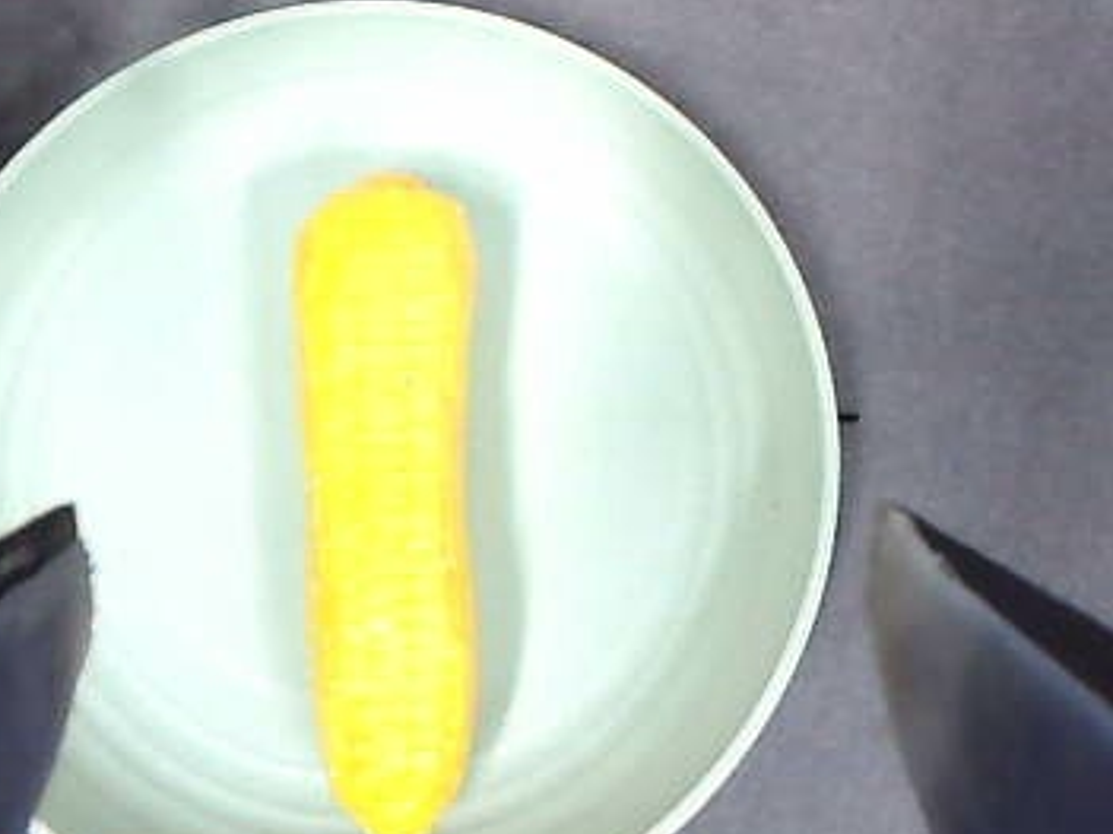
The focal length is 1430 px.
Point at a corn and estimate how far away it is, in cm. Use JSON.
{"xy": [388, 502], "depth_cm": 28.6}
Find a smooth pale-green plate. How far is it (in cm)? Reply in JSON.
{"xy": [680, 306], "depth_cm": 32.9}
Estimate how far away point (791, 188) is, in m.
0.34
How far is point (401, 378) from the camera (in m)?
0.29
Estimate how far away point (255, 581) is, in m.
0.32
